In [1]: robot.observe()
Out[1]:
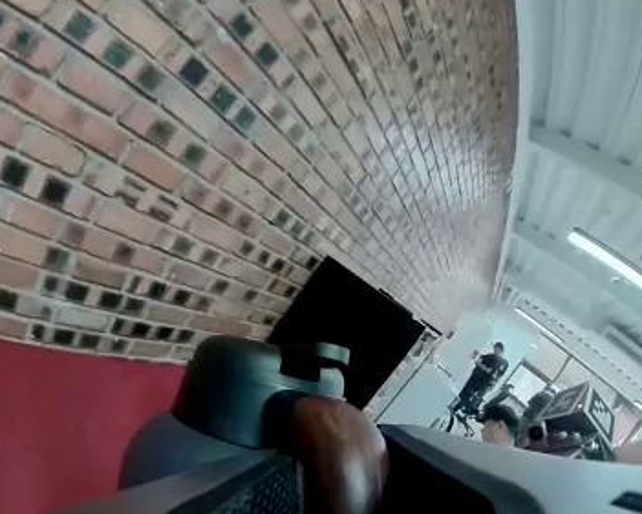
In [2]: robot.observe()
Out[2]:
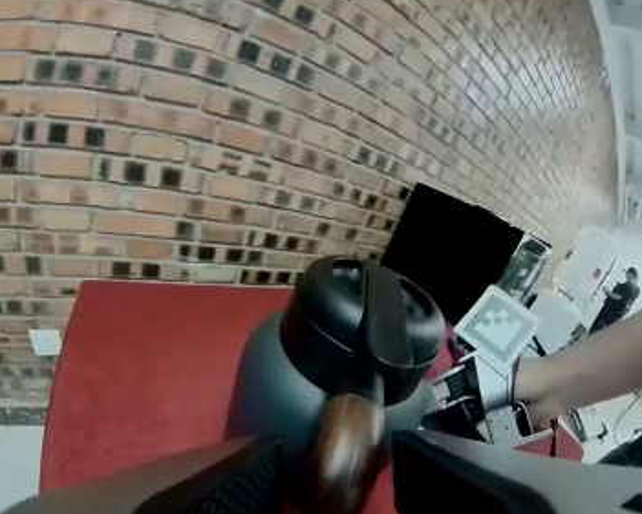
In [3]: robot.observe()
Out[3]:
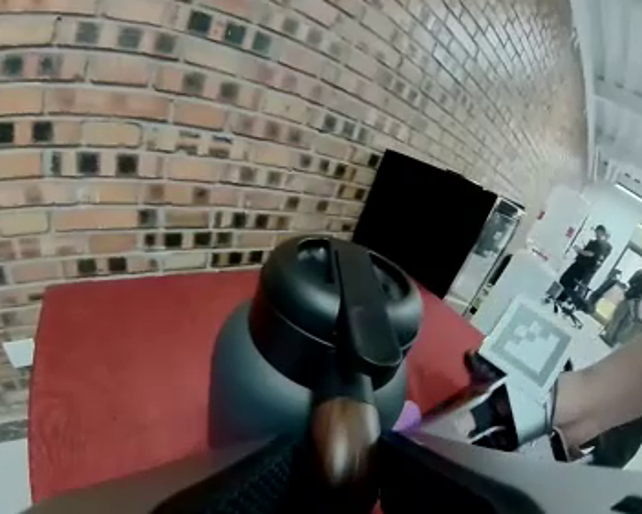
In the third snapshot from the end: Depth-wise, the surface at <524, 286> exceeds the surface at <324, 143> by 355.6 cm.
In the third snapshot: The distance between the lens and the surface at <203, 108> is 54.6 cm.
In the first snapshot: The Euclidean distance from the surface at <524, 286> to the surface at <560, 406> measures 527.9 cm.
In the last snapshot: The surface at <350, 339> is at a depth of 10.0 cm.
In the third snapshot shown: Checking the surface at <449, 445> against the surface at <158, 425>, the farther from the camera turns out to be the surface at <158, 425>.
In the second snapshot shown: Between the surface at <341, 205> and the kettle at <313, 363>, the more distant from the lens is the surface at <341, 205>.
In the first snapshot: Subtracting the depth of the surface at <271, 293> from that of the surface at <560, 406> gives -63.5 cm.
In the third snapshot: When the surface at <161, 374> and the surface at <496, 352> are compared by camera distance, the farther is the surface at <161, 374>.
